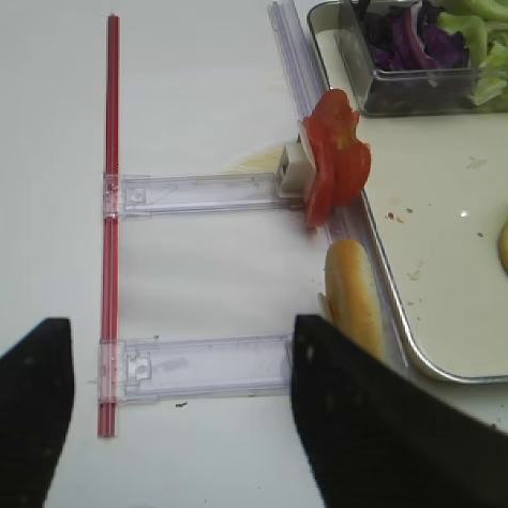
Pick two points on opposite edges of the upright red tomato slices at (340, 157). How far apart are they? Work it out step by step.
True size ≈ 3.6 cm
Endpoints: (314, 158), (370, 156)
Size in pixels = √((370 - 314)² + (158 - 156)²) = 56 px
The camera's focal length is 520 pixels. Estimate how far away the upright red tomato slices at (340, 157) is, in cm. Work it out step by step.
Distance from the camera = focal length · true size / size in pixels = 520 · 3.6 / 56 = 33.4 cm
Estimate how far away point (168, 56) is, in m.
0.497
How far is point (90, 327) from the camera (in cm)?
34.9
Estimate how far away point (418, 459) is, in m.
0.063
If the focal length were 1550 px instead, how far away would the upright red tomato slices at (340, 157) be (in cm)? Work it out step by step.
Distance from the camera = focal length · true size / size in pixels = 1550 · 3.6 / 56 = 99.6 cm
